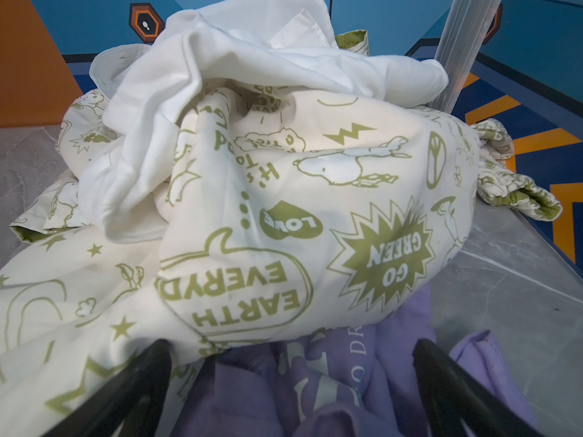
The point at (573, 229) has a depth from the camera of 25.7 cm.
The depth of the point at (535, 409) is 14.6 cm.
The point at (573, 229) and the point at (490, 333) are 21.4 cm apart.
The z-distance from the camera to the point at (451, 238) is 15.9 cm.
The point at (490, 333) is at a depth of 14.8 cm.
